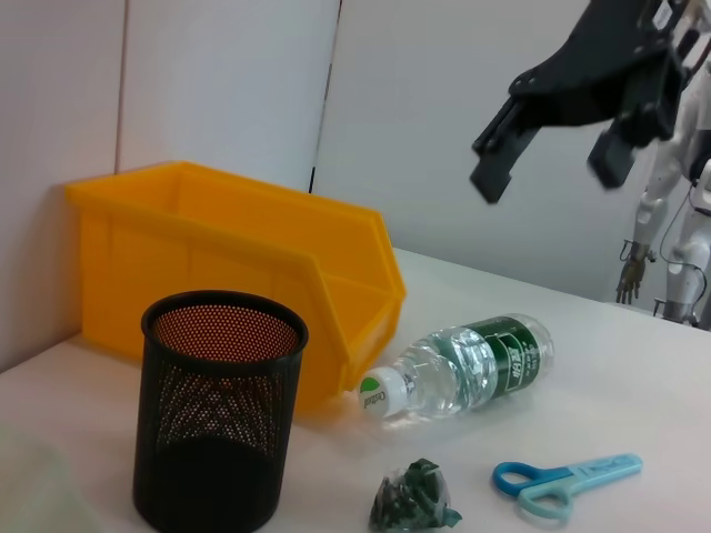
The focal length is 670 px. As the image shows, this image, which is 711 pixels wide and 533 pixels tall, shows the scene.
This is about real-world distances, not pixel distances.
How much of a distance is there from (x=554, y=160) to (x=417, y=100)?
7.16 inches

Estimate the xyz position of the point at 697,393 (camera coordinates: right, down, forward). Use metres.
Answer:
(0.308, 0.110, 0.605)

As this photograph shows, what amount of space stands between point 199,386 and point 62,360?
0.21 meters

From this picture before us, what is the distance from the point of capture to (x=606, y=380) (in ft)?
1.96

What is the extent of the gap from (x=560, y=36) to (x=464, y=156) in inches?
6.70

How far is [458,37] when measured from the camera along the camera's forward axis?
802mm

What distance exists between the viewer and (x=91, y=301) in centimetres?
48.7

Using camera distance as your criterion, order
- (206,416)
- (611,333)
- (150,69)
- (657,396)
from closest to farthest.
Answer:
(206,416), (150,69), (657,396), (611,333)

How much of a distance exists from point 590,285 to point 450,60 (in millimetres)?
325

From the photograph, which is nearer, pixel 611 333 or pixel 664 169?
pixel 611 333

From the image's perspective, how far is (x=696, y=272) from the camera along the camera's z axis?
177.3cm

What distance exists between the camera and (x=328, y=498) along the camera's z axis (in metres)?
0.39

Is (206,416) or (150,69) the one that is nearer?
(206,416)

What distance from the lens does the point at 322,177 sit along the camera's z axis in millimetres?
909

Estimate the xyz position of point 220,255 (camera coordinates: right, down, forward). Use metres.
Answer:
(-0.081, -0.008, 0.431)

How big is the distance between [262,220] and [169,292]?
125mm

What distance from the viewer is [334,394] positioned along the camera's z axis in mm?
433

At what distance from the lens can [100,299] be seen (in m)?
0.48

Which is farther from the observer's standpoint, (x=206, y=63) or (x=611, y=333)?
(x=611, y=333)

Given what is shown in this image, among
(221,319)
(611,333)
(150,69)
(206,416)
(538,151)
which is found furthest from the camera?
(538,151)

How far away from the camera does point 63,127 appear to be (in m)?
0.45

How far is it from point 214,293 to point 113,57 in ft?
0.69

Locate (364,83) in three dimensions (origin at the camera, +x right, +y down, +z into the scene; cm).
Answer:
(2.1, -23.4, 85.3)
